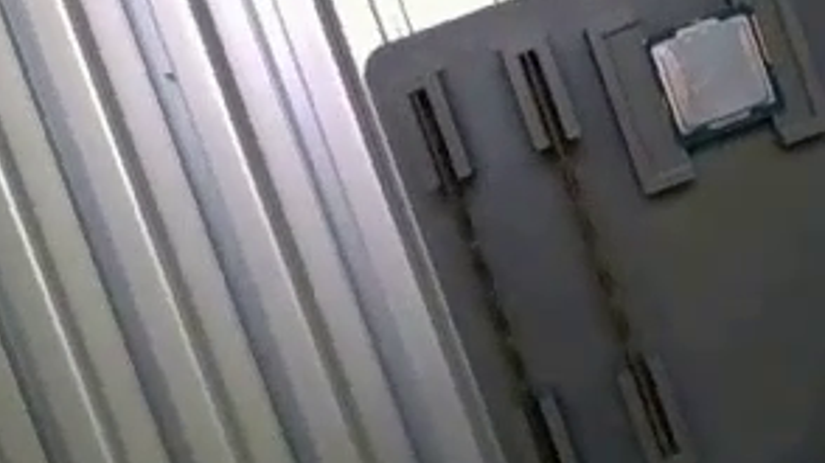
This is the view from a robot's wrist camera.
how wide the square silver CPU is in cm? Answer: approximately 3.2 cm
